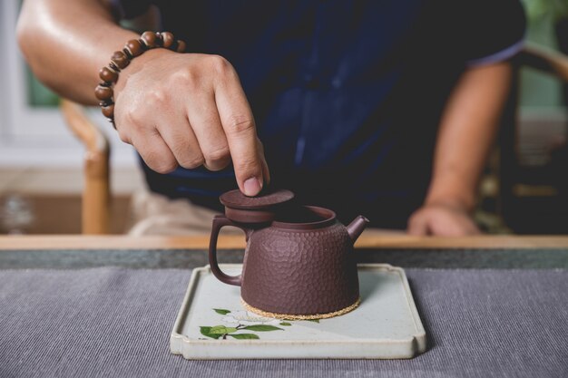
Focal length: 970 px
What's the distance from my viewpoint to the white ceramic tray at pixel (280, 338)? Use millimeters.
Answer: 586 millimeters.
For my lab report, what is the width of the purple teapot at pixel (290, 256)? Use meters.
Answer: 0.107 meters.
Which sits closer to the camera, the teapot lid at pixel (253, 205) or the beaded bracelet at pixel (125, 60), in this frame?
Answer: The teapot lid.
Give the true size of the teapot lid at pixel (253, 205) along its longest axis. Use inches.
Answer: 1.7 inches.
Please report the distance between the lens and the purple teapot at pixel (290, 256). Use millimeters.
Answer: 608 millimeters.
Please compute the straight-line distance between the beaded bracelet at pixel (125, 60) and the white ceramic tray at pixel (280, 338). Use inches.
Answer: 9.6 inches.
